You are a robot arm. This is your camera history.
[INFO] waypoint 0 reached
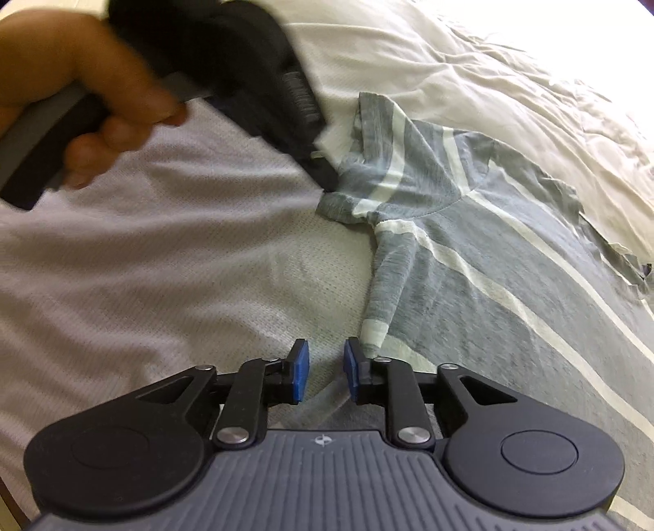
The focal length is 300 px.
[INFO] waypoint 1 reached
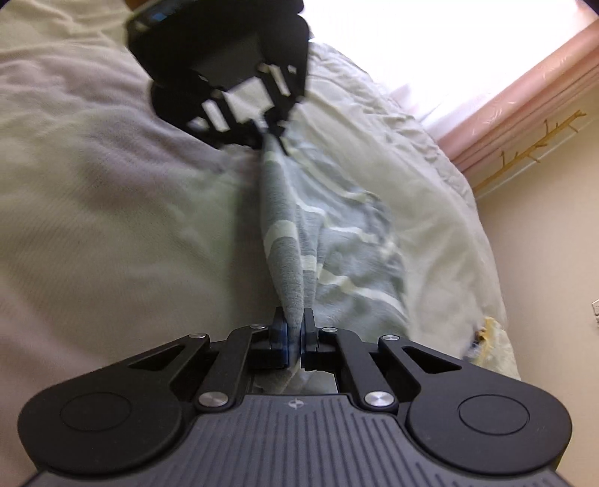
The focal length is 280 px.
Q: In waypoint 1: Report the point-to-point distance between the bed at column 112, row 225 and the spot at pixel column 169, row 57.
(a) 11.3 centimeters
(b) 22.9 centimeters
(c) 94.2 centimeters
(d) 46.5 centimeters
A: (a) 11.3 centimeters
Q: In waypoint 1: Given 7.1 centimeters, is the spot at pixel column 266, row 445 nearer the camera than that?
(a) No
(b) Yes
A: (b) Yes
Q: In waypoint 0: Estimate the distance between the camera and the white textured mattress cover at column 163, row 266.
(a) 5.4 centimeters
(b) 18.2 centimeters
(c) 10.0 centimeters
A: (b) 18.2 centimeters
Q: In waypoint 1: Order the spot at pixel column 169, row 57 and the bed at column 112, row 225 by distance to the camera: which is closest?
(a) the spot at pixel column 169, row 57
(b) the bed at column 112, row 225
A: (a) the spot at pixel column 169, row 57
